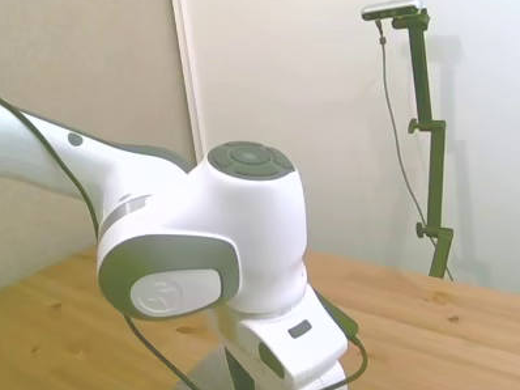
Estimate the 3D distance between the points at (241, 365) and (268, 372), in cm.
9.3
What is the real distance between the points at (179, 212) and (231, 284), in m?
0.07
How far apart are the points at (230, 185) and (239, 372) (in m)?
0.29
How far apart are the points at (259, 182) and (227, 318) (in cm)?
14.4
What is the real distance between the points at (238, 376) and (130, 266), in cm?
26.9
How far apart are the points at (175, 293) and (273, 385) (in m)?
0.16
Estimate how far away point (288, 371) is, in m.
0.41
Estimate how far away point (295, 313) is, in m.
0.45
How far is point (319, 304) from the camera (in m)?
0.46
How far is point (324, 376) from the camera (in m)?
0.43
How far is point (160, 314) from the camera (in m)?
0.40
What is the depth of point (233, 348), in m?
0.54
